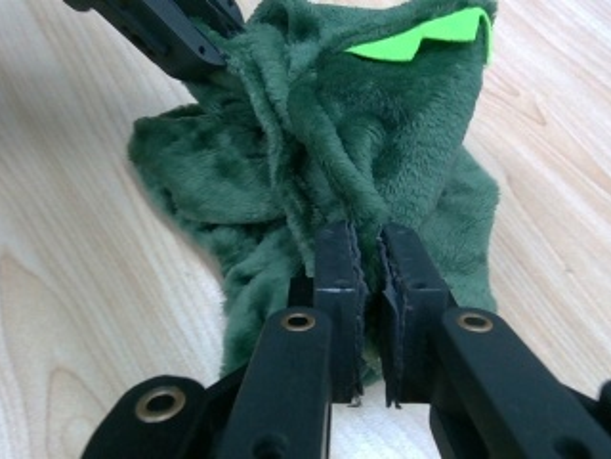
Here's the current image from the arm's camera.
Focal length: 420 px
- how far is pixel (73, 379) from pixel (239, 209) in real life
A. 5.8 cm
B. 8.9 cm
C. 3.8 cm
- B. 8.9 cm
- Seen from the camera, which is farther off, pixel (73, 379) or pixel (505, 224)?
A. pixel (73, 379)
B. pixel (505, 224)
- B. pixel (505, 224)
- Camera distance of pixel (136, 316)?
A. 8.6 cm
B. 17.1 cm
C. 12.1 cm
- B. 17.1 cm
- Pixel (69, 43) and pixel (272, 85): which one is nearer to the camera?
A. pixel (272, 85)
B. pixel (69, 43)
- A. pixel (272, 85)
